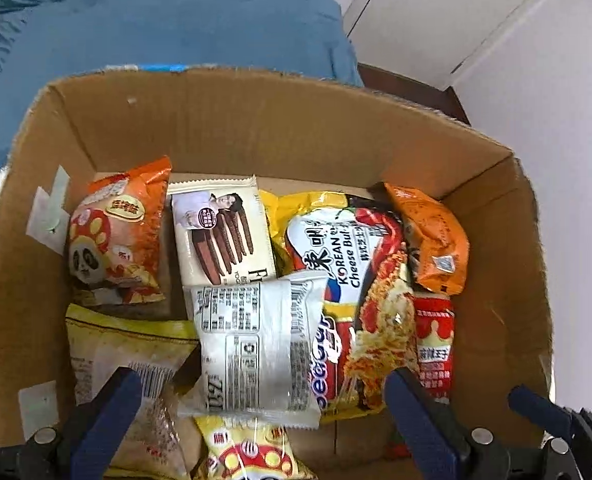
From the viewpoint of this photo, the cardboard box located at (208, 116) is 7 in away.
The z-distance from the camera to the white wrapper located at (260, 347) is 6 in.
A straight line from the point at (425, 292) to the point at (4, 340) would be 12 in long.
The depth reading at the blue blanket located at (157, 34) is 27 in.
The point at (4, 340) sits 4 in from the camera.
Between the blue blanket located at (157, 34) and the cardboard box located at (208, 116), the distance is 31 in.
